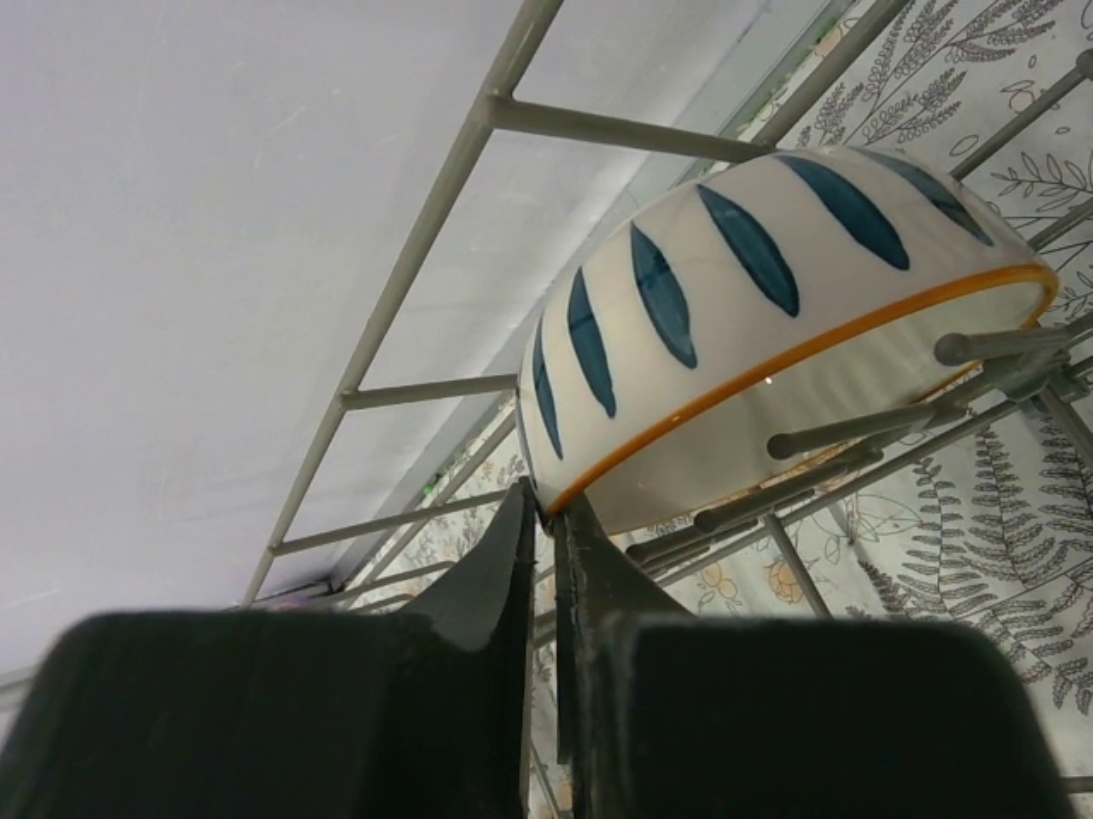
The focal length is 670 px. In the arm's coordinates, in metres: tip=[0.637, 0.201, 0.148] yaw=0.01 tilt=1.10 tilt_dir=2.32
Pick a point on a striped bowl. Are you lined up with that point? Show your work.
Striped bowl: pixel (779, 297)
Where the gripper would land if it went straight down: (670, 475)
Error right in the image ≈ 0.054 m
Error up in the image ≈ 0.043 m
Image right, in the arm's axes = (cos(yaw), sin(yaw)) = (cos(0.01), sin(0.01)) = (1.000, 0.010)
Image up, in the arm's axes = (-sin(yaw), cos(yaw)) = (-0.010, 1.000)
Move = error right · image right + error up · image up = 0.054 · (1.000, 0.010) + 0.043 · (-0.010, 1.000) = (0.054, 0.044) m
Goal = tip + move = (0.637, 0.201) + (0.054, 0.044) = (0.691, 0.245) m
Distance to move = √(0.054² + 0.044²) = 0.070 m
Lined up (within 0.02 m)? 0.070 ≥ 0.02, so no
